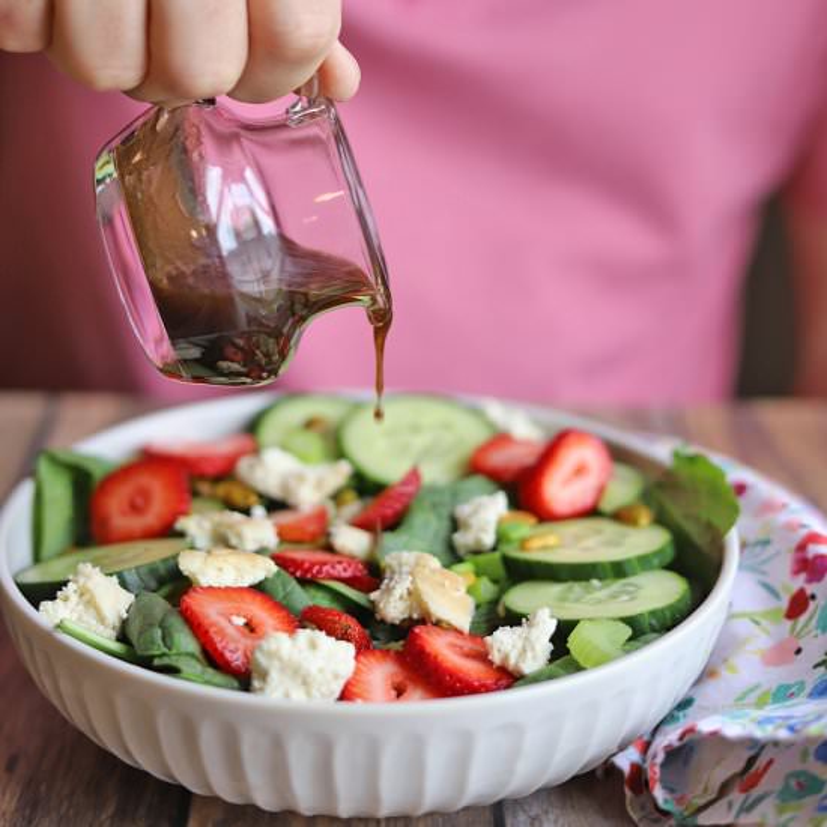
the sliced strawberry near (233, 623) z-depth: 44.6 centimetres
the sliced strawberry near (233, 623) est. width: 2.8 centimetres
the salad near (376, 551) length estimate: 18.8 centimetres
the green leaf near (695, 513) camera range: 51.5 centimetres
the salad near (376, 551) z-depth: 50.0 centimetres
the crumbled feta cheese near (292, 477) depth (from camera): 53.3 centimetres
